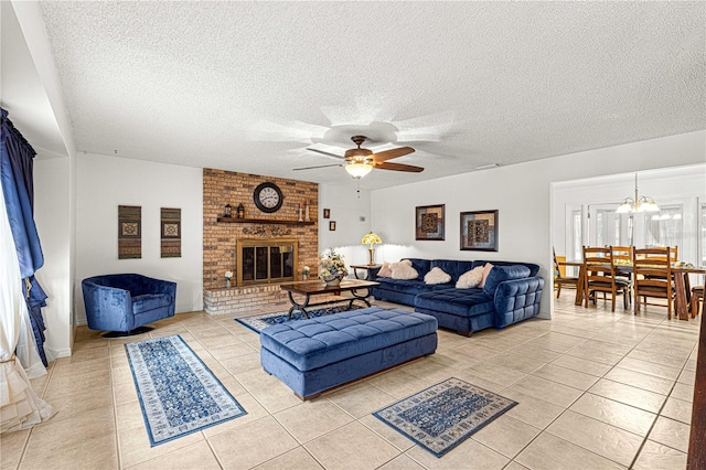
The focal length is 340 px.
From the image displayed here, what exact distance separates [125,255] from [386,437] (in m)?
4.85

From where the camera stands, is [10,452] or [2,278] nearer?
[10,452]

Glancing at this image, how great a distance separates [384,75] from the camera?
254cm

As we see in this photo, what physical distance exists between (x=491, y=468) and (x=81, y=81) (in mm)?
3906

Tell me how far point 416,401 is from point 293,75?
2.66m

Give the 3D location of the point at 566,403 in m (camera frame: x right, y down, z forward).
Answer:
(1.63, 1.29, 2.58)

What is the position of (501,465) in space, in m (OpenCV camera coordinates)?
(0.84, 1.30, 1.90)

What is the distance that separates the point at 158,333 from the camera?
442 centimetres

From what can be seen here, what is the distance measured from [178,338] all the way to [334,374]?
2522mm

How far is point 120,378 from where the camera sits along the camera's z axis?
10.0 feet

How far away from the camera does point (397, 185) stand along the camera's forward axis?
25.8 ft

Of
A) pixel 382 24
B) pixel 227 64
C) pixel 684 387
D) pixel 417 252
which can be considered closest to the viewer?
pixel 382 24

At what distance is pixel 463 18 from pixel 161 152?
4.45 m

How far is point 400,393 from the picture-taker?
2758 mm

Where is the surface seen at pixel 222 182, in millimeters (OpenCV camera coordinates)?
(-2360, -946, 6102)

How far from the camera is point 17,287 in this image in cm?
274

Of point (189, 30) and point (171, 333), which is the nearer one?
point (189, 30)

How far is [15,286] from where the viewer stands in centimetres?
273

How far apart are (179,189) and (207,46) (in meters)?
4.01

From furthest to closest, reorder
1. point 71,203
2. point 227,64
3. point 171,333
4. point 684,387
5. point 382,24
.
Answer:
point 171,333 > point 71,203 > point 684,387 > point 227,64 > point 382,24

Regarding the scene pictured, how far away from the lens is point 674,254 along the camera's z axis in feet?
20.2

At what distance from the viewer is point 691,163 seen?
13.1 feet

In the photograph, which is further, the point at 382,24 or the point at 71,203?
the point at 71,203
